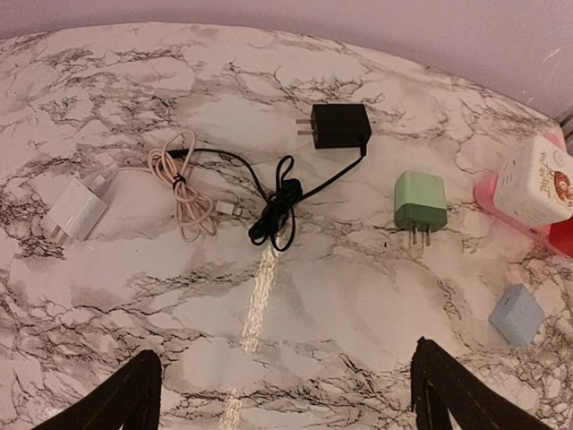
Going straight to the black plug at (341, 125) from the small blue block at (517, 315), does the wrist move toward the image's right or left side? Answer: left
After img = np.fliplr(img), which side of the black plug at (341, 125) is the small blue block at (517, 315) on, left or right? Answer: left
